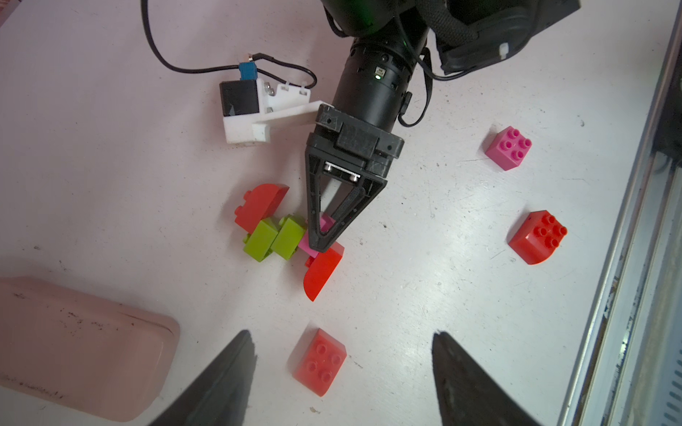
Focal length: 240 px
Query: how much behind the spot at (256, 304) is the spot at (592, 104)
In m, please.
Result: 0.062 m.
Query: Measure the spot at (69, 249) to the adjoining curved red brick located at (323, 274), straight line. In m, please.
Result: 0.246 m.
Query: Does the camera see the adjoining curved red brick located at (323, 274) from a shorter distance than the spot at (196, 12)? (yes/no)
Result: Yes.
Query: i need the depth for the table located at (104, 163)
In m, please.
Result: 0.245 m.
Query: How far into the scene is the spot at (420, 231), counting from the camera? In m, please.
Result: 0.266 m.
